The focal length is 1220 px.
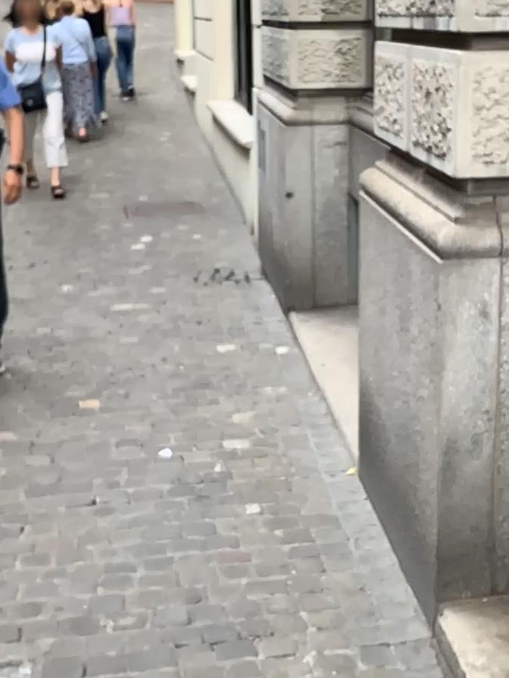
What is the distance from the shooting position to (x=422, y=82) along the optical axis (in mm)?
2986

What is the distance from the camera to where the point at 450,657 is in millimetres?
2708

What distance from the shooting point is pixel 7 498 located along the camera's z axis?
3.86 m

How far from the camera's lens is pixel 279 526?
360cm

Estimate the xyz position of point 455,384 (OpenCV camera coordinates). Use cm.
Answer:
(46, 10, 275)

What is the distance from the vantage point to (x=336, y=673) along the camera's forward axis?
9.10 feet

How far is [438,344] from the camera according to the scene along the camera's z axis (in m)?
2.82

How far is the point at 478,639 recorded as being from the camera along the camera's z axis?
2733mm

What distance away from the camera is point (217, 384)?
4.95 m

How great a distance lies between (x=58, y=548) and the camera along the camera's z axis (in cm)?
348

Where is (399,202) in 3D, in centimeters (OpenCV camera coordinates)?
(37, -35, 310)

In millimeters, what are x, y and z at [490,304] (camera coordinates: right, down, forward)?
(527, -77, 2711)
